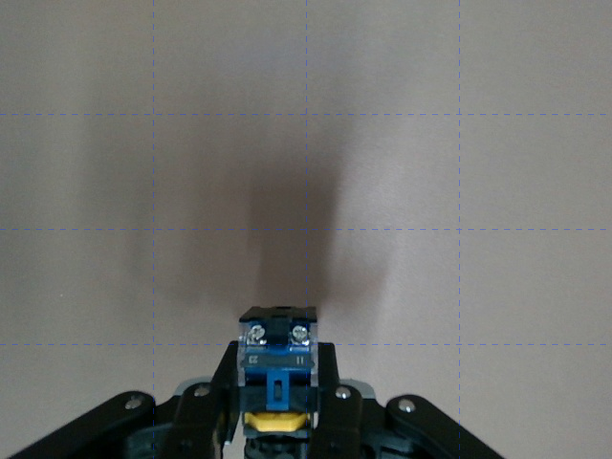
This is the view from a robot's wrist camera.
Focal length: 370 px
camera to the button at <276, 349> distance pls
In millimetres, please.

Approx. 127 millimeters

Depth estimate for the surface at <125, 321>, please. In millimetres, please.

Approx. 195 millimeters

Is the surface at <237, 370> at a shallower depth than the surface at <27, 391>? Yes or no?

Yes

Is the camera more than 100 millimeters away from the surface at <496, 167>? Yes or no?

Yes

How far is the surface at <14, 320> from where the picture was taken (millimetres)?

Approx. 194 millimeters

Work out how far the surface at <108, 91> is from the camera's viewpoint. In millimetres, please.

Approx. 180 millimeters

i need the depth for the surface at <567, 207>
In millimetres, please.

Approx. 192 millimeters

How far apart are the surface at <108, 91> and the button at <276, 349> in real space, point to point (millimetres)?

Approx. 149 millimeters

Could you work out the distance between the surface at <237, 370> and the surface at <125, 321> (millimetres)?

Approx. 101 millimeters

